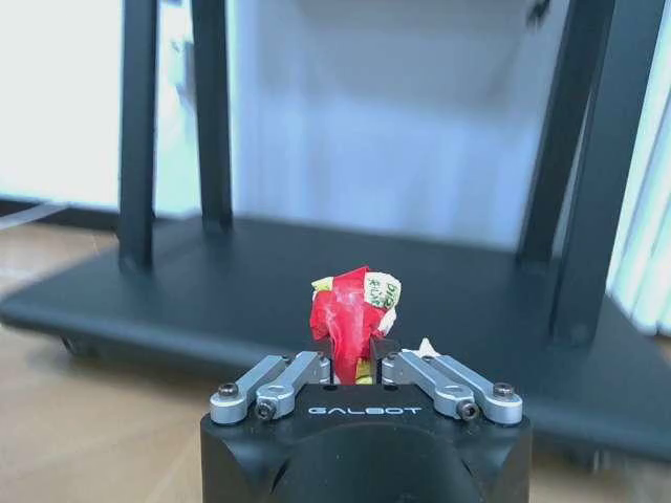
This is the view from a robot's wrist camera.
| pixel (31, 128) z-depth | 885 mm. |
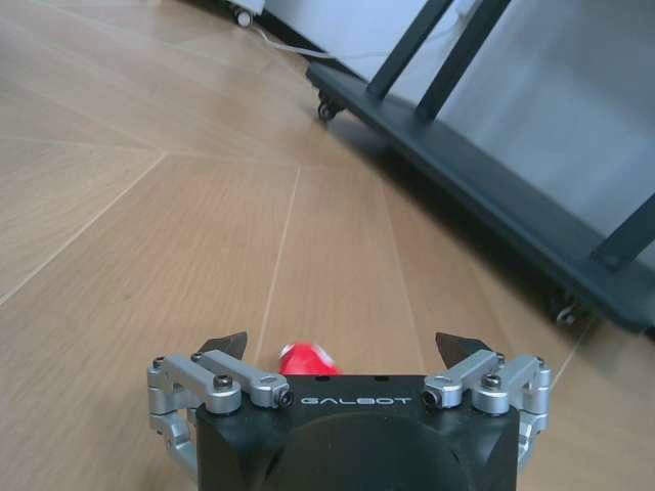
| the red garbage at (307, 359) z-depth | 229 mm. |
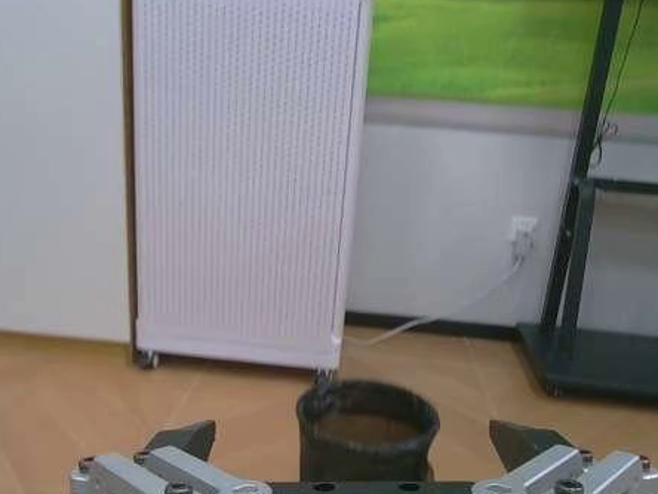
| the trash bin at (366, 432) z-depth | 1059 mm. |
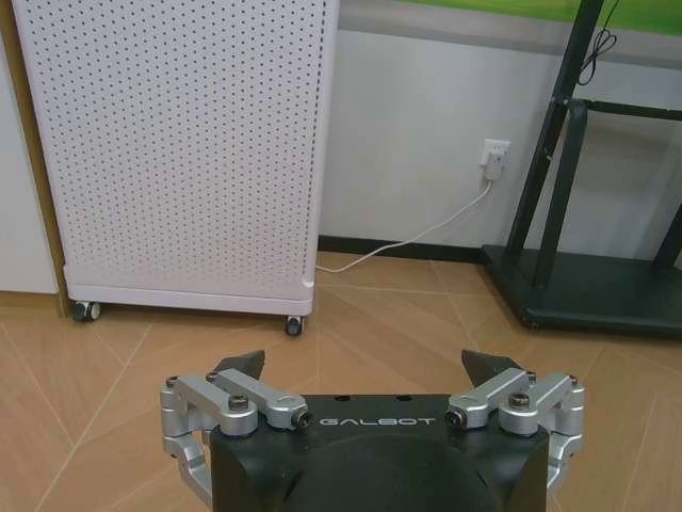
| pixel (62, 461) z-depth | 667 mm. |
